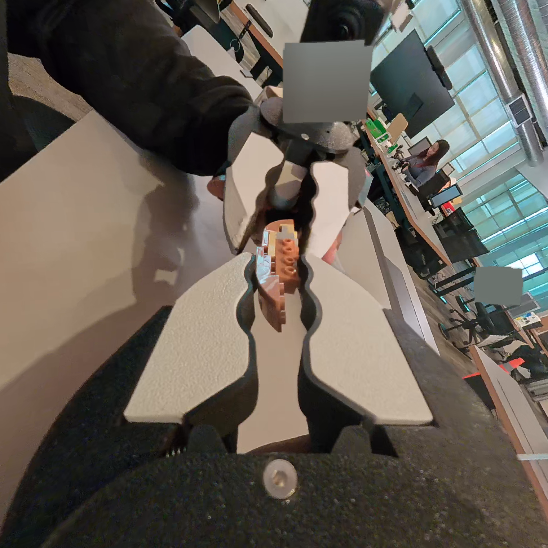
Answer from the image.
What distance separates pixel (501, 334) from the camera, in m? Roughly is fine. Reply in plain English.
The range from the camera to pixel (501, 334) is 3.68 m.
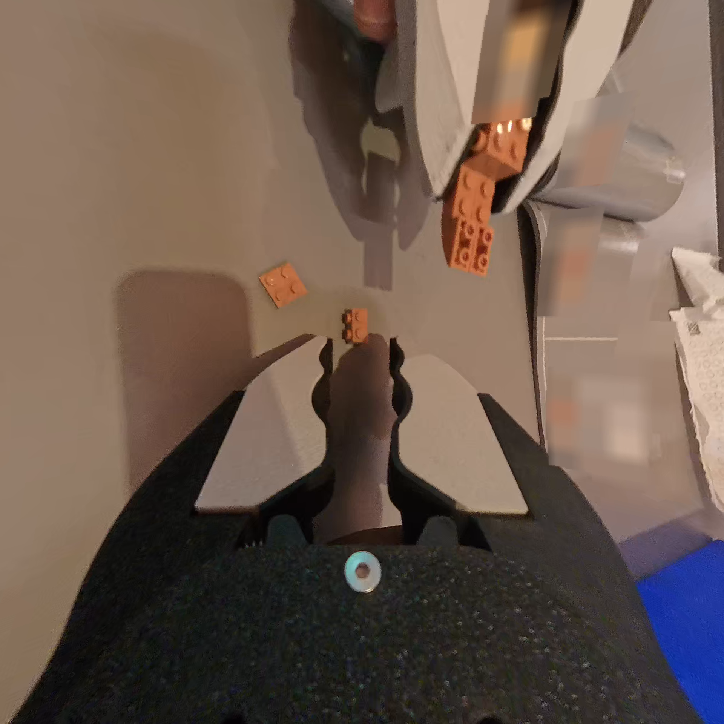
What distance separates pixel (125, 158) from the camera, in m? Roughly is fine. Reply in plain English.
The range from the camera to pixel (125, 158) is 0.12 m.
